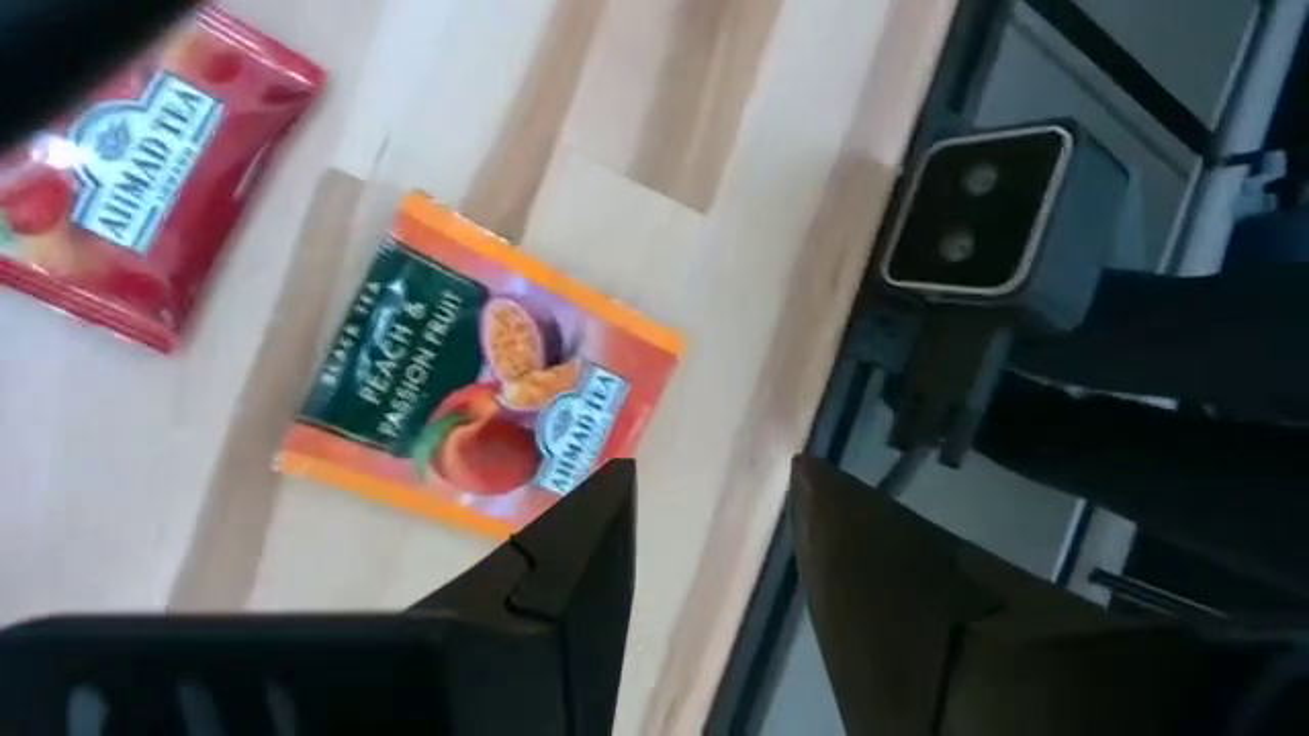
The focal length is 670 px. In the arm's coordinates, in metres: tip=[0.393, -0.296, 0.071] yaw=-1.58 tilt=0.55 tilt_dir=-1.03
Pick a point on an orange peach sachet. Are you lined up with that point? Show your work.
Orange peach sachet: at (477, 373)
Going straight down, the gripper lands at: (581, 434)
Error right in the image ≈ -0.025 m
Error up in the image ≈ 0.017 m
Image right, in the arm's axes = (cos(yaw), sin(yaw)) = (cos(-1.58), sin(-1.58)) = (-0.009, -1.000)
Image up, in the arm's axes = (-sin(yaw), cos(yaw)) = (1.000, -0.009)
Move = error right × image right + error up × image up = -0.025 × (-0.009, -1.000) + 0.017 × (1.000, -0.009) = (0.017, 0.025) m
Goal = tip + move = (0.393, -0.296) + (0.017, 0.025) = (0.410, -0.271) m
Distance to move = √(0.017² + 0.025²) = 0.030 m
Lined up (within 0.02 m)? 0.030 ≥ 0.02, so no
